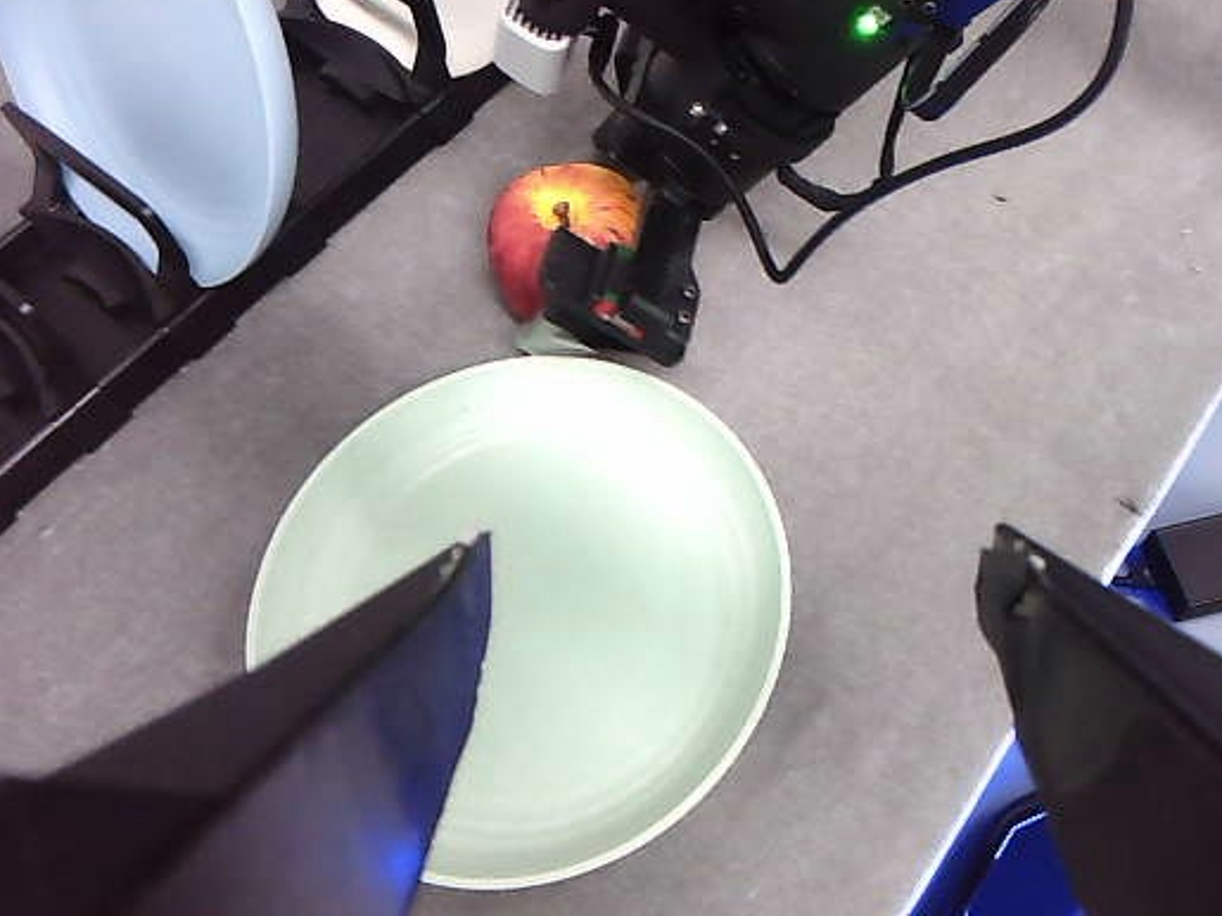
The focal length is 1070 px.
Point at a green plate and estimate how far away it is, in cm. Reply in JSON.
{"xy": [530, 653], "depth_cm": 41.1}
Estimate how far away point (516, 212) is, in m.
0.448
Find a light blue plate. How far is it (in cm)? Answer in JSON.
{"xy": [138, 39], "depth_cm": 46.5}
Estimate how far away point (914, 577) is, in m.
0.428
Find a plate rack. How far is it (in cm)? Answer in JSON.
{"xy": [105, 347], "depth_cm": 48.0}
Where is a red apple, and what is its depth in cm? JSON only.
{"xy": [549, 221], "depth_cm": 44.6}
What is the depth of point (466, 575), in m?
0.118
